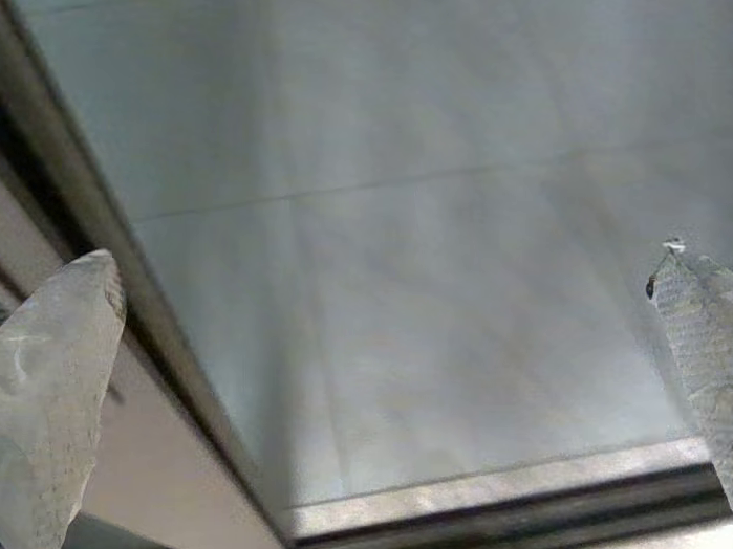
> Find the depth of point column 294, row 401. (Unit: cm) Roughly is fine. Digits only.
123
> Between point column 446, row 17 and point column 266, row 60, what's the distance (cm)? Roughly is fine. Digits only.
42
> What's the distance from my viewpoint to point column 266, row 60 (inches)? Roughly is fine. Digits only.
60
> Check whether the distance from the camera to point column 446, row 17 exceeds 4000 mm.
No.
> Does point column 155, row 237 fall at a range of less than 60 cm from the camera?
No.
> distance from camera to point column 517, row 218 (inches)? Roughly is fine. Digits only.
55
